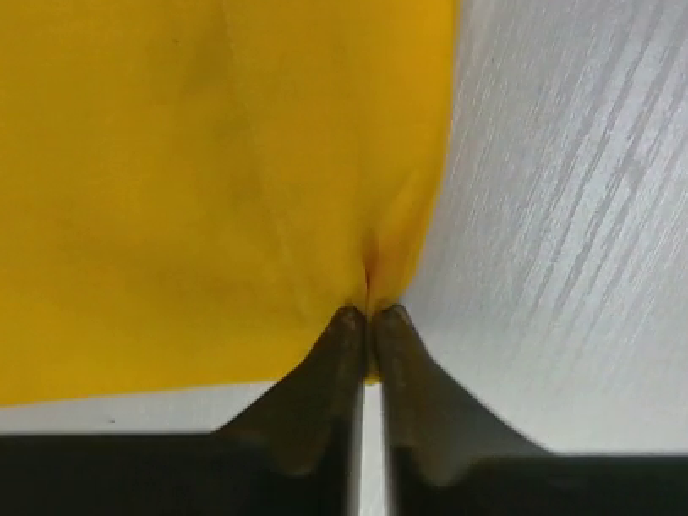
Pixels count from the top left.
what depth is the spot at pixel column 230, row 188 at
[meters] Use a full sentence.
From the viewpoint of this photo, the spot at pixel column 230, row 188 is 0.131 meters away.
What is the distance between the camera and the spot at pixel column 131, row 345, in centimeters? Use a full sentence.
In camera coordinates, the spot at pixel column 131, row 345 has a depth of 15.4 centimeters.
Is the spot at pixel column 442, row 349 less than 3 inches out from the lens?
No.
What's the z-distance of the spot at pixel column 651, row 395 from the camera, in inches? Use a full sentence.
The spot at pixel column 651, row 395 is at a depth of 5.9 inches.
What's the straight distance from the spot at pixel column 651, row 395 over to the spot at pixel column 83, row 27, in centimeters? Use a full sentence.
Measured point to point, the spot at pixel column 651, row 395 and the spot at pixel column 83, row 27 are 14.2 centimeters apart.
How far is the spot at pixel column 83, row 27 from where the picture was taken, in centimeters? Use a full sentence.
The distance between the lens and the spot at pixel column 83, row 27 is 11.7 centimeters.
